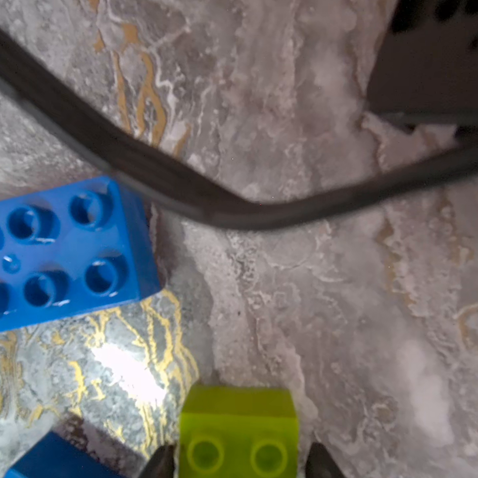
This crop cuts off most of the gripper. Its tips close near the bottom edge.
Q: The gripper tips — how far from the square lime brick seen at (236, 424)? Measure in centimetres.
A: 1.9
